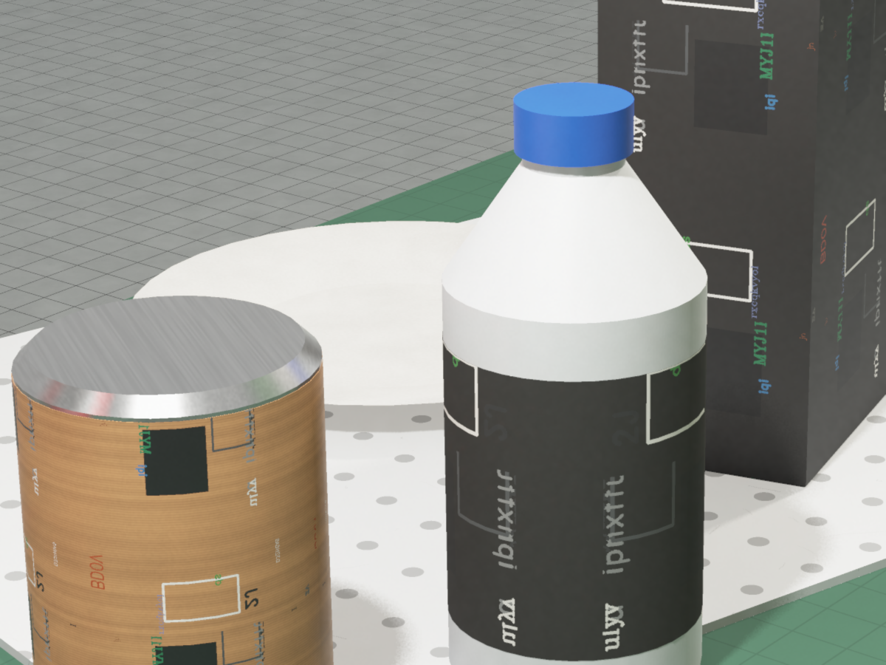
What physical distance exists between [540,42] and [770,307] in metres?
4.11

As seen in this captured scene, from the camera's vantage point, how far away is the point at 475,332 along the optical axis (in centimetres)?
72.6

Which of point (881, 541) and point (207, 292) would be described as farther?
point (207, 292)

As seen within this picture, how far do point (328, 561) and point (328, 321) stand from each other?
30.2cm

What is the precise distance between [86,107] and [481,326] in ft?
13.00

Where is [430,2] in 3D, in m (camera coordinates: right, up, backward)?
(-0.022, 0.587, -5.207)

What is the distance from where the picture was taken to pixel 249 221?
408.7cm

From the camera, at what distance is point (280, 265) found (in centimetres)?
104.5

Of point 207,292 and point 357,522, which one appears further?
point 207,292

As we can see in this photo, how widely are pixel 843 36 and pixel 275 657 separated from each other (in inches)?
10.81

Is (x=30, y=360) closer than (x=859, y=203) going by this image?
Yes

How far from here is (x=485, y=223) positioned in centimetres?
73.4

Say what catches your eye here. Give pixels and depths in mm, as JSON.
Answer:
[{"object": "bottle", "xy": [574, 406], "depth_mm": 720}]

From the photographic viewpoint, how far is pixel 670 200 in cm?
86.7

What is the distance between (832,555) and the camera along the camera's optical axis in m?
0.84

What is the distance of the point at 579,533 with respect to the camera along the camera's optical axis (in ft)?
2.40

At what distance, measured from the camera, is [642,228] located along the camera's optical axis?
28.51 inches

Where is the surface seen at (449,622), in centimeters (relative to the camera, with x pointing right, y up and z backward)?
(0.2, -7.7, -77.4)
